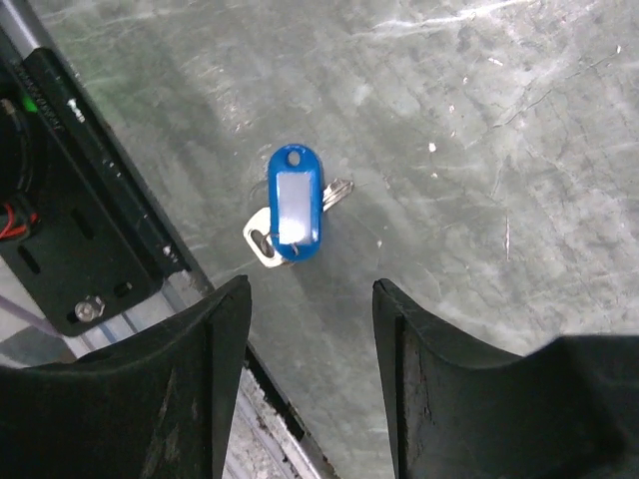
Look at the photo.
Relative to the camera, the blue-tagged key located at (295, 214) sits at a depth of 16cm.
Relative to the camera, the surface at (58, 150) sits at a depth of 17cm.
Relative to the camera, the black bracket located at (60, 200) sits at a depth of 18cm.
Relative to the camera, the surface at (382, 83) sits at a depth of 15cm.
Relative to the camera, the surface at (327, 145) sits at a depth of 16cm.
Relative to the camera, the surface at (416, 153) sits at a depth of 15cm.
